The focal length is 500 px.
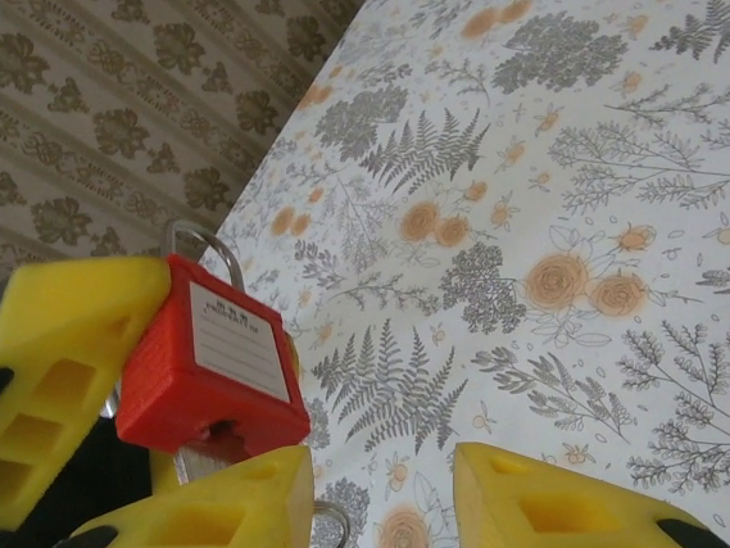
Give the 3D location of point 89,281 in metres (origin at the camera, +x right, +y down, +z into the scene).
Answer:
(-0.063, 0.002, 0.115)

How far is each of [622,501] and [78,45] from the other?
0.75 meters

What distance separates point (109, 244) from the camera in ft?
2.33

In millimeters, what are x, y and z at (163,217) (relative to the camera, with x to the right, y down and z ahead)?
(-296, -83, 742)

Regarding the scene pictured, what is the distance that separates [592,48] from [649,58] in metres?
0.05

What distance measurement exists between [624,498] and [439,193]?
0.39m

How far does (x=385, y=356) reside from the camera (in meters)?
0.40

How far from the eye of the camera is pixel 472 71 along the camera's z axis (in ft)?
1.60

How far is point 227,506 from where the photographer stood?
70 mm

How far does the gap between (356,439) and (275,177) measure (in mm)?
401

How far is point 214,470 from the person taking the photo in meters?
0.11

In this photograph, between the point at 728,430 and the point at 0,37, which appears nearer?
the point at 728,430

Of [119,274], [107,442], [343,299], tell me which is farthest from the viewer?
[343,299]

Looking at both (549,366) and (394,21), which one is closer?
(549,366)

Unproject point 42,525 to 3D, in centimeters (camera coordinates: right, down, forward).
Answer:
(-8.7, 6.8, 13.6)

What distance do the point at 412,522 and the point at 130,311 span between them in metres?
0.27

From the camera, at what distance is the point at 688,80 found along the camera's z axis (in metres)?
0.33

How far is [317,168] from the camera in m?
0.60

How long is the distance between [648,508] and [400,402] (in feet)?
1.01

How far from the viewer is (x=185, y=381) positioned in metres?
0.10

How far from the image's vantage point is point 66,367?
110mm

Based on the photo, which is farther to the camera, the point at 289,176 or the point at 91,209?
the point at 91,209

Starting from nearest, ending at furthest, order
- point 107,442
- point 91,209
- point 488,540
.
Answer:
point 488,540 → point 107,442 → point 91,209
